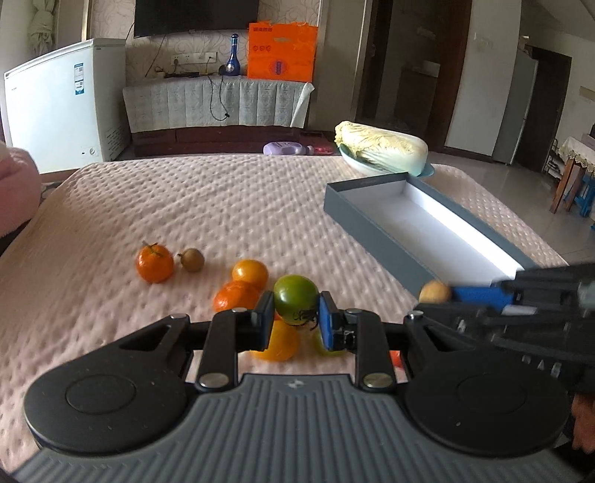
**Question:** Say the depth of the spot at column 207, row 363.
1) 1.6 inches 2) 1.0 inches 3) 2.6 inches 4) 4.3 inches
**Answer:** 3

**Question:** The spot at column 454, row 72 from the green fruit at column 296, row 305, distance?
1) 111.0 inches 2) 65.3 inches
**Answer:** 1

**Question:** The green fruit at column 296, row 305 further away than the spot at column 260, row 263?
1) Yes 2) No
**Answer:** 2

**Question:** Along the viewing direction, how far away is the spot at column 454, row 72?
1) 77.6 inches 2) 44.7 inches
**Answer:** 1

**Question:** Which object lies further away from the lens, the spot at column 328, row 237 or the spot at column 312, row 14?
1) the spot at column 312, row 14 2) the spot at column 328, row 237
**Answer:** 1

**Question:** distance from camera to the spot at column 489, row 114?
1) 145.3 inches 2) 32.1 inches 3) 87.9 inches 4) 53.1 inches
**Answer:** 3

